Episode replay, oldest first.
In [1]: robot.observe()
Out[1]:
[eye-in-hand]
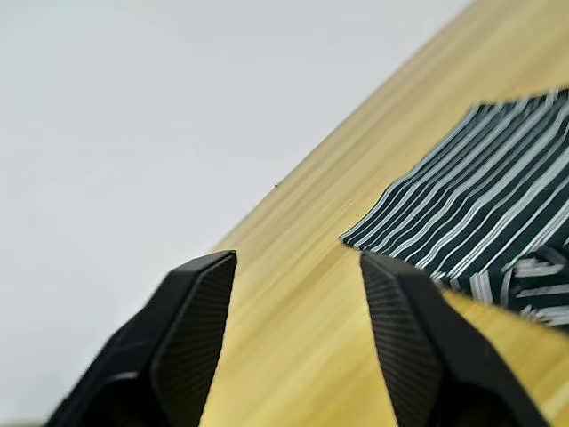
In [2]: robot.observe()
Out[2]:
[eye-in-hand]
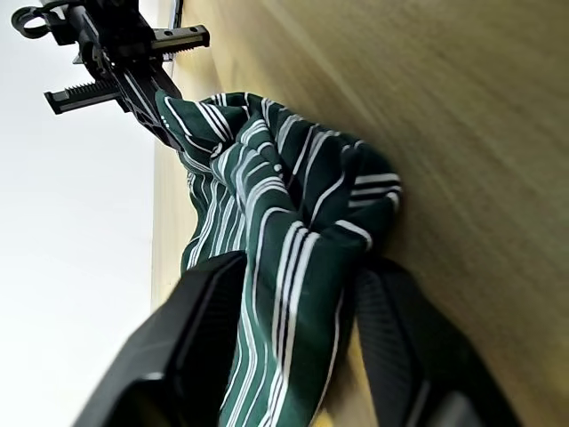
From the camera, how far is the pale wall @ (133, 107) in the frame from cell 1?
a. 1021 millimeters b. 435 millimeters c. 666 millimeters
c
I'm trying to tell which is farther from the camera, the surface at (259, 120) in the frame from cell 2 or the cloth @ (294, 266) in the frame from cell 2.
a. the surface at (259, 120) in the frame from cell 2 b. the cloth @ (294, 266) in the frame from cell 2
a
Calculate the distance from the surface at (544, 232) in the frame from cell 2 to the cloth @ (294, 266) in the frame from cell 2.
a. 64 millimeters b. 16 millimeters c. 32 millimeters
a
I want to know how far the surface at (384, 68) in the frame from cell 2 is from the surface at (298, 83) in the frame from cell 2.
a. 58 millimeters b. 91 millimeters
a
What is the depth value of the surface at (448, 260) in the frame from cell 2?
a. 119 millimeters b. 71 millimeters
b
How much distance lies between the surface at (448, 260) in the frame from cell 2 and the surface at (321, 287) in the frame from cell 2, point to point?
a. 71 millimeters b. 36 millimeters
b
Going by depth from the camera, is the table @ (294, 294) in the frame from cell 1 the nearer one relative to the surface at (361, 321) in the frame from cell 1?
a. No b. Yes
a
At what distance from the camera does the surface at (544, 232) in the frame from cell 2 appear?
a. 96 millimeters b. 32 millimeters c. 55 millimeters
c
